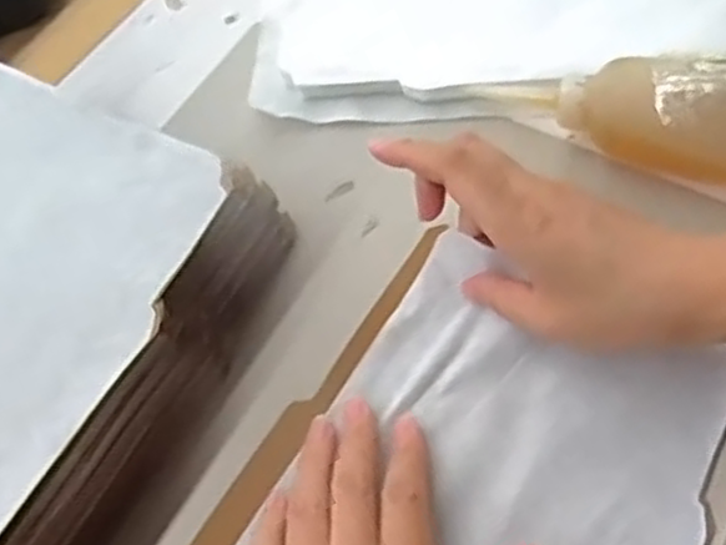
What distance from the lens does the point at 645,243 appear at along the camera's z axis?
0.351 metres

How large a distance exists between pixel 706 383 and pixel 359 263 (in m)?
0.181

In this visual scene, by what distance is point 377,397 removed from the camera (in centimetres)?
41.3

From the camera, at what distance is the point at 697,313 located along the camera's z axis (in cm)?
34.5

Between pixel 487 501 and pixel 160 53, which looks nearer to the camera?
pixel 487 501

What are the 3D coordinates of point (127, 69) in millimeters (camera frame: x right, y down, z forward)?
(-138, -122, 535)

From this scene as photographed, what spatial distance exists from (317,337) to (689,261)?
185 millimetres

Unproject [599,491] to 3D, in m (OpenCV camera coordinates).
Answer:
(0.104, 0.096, 0.375)

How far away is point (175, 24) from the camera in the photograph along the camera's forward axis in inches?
21.72

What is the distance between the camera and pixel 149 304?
395 millimetres

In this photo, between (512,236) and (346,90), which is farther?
(346,90)

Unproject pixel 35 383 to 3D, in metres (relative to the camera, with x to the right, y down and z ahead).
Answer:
(-0.131, 0.044, 0.382)

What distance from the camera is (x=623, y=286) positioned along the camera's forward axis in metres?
0.351

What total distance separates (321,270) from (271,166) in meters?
0.072

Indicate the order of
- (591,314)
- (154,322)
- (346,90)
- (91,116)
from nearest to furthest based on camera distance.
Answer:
(591,314) < (154,322) < (91,116) < (346,90)

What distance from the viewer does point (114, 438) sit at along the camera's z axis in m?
0.397

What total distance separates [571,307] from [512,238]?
3.8 centimetres

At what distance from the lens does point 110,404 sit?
1.271 feet

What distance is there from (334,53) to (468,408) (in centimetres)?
22.5

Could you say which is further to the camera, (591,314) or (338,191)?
(338,191)

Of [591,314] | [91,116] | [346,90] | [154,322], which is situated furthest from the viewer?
[346,90]

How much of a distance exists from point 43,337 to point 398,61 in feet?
0.766

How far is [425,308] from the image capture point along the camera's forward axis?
43.1 centimetres
